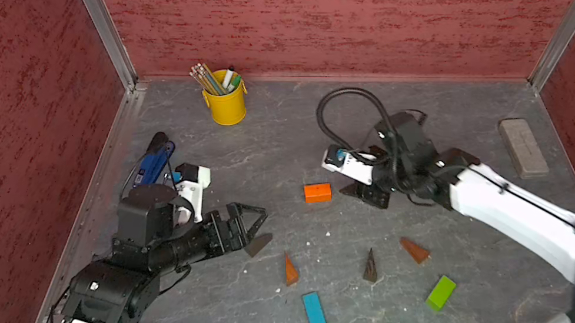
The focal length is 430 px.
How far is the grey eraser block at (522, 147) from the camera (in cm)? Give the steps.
Real size ≈ 16.4 cm
Edges: (508, 118), (537, 176)
Size in pixels = sqrt((537 - 508)^2 + (176 - 118)^2) = 65 px
Distance = focal length * real size / size in pixels = 430 * 16.4 / 65 = 108.5 cm
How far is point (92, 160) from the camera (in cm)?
109.0
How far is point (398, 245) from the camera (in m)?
0.922
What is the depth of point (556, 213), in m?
0.504
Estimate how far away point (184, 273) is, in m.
0.612
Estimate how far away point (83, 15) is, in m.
1.036
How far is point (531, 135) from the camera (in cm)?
107.5
